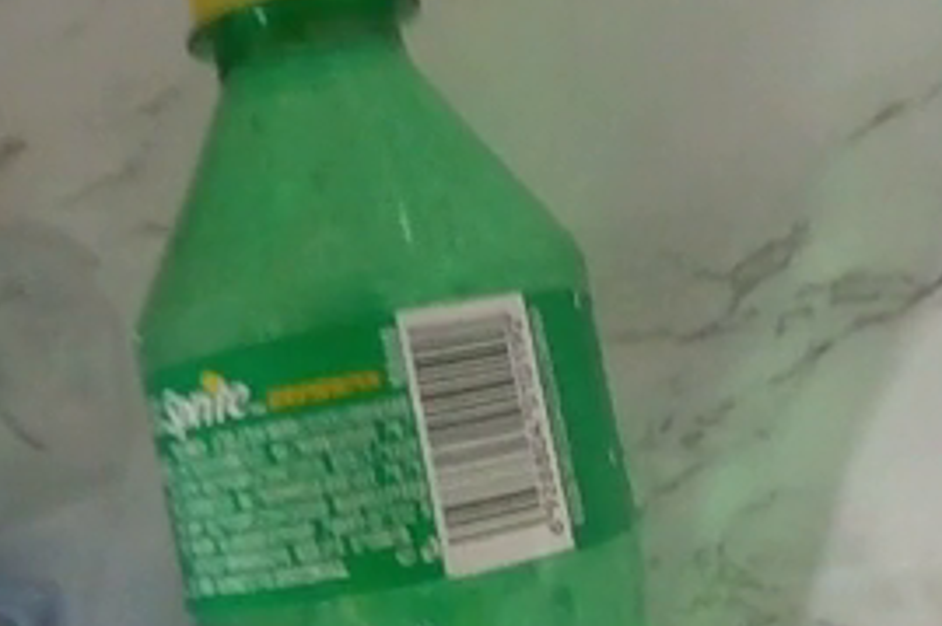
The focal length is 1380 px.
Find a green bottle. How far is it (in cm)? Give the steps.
Pixel: (372, 351)
Opposite edges: (180, 553), (622, 460)
Span in the image = √((622 - 180)² + (553 - 460)²) = 452 px
Actual span ≈ 5.6 cm
Distance = focal length × actual span / span in the image = 1380 × 5.6 / 452 = 17.1 cm
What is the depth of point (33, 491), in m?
0.203
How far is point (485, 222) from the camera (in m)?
0.168
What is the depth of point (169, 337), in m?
0.169
